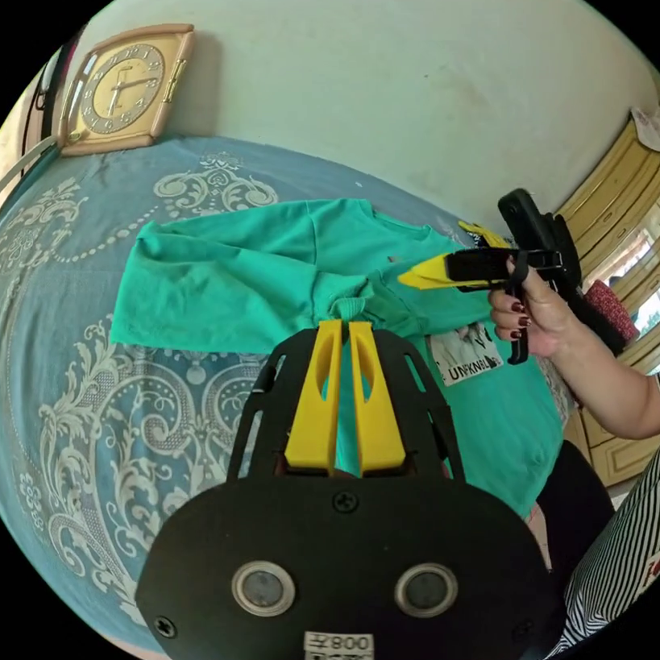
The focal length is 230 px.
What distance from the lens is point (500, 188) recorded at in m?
0.84

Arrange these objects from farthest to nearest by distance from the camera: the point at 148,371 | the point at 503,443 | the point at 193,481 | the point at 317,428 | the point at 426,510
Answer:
1. the point at 503,443
2. the point at 148,371
3. the point at 193,481
4. the point at 317,428
5. the point at 426,510

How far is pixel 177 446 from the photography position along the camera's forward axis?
0.16m

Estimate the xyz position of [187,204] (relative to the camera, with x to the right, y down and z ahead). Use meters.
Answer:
(-0.254, -0.219, 0.319)

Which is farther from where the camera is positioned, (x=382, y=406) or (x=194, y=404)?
(x=194, y=404)

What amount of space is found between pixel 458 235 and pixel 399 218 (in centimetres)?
39.4

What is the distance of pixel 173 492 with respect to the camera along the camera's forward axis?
13.8 centimetres

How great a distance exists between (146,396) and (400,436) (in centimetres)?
22.8

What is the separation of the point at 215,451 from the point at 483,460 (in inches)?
13.98

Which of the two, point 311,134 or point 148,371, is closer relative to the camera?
point 148,371

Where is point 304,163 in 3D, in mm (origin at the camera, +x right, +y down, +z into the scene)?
(-82, -486, 560)

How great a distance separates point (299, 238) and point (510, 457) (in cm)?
52.0

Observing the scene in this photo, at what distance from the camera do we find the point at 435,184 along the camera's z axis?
81.4cm

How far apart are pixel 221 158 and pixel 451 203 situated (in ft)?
3.34

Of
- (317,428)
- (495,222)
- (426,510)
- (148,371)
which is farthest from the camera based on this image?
(495,222)

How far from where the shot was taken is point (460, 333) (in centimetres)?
40.9

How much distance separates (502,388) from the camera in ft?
1.22

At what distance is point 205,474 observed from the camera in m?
0.16

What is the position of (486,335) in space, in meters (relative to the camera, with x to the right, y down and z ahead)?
(0.362, 0.012, 0.449)

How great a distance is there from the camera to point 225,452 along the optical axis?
0.583 feet

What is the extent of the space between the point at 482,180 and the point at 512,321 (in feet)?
3.62

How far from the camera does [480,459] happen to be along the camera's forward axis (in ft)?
0.85

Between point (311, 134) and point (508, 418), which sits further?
point (311, 134)
